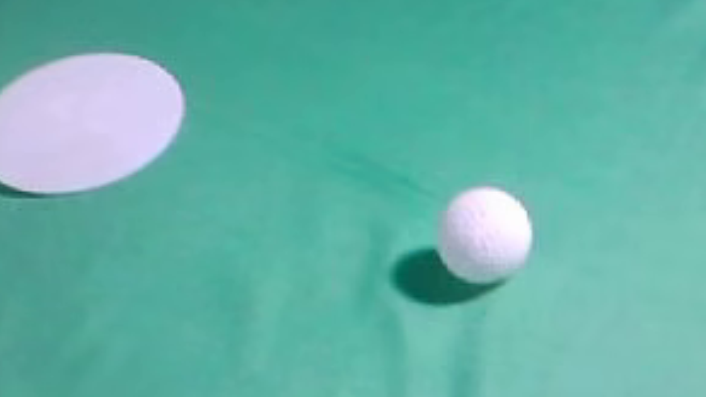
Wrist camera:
I need the width of the white dimpled ball at pixel (484, 228). Reply in plain English.
Answer:
roughly 0.039 meters
Of the white dimpled ball at pixel (484, 228) and the round white plate at pixel (80, 122), which lies nearer to the camera? Reply in plain English.
Answer:
the white dimpled ball
